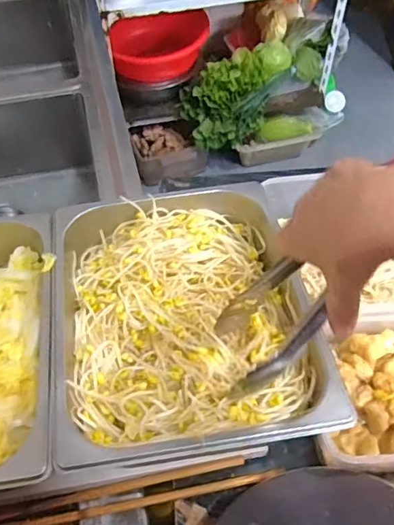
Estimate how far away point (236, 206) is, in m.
0.50
